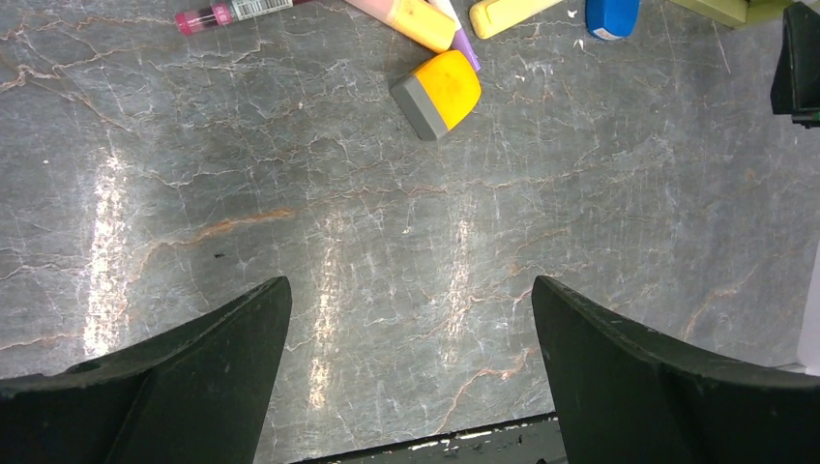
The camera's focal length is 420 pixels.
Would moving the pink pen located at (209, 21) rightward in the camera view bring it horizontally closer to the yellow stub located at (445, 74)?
yes
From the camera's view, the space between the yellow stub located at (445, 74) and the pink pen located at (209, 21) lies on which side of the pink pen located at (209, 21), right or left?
right
